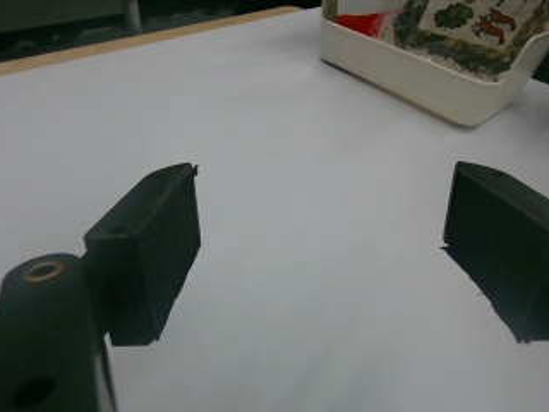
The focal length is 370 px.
Operator: I'd like to know the distance between the point at [285, 385] and the point at [220, 122]. Use centimetres. Round it. Say it as you would aloud.
Robot: twenty-three centimetres
Operator: What's the distance from my viewpoint to the point at [205, 249]? Use centimetres. Round it. Say it as you would aloud.
Robot: twenty-three centimetres
Operator: From where this photo was taken, how far away is the point at [402, 351]? Use centimetres. Round it. Say it as you would aloud.
Robot: nineteen centimetres
Operator: How far from the camera would you say the point at [220, 122] is? Use centimetres. Round it. Say it as you would aloud.
Robot: thirty-three centimetres
Operator: Please tell me the depth of the point at [364, 330] as seen from the camera. Use centimetres. Round it. Say it as you would aloud.
Robot: nineteen centimetres
Operator: is the point at [316, 315] closer than 9 centimetres to the camera
Robot: no
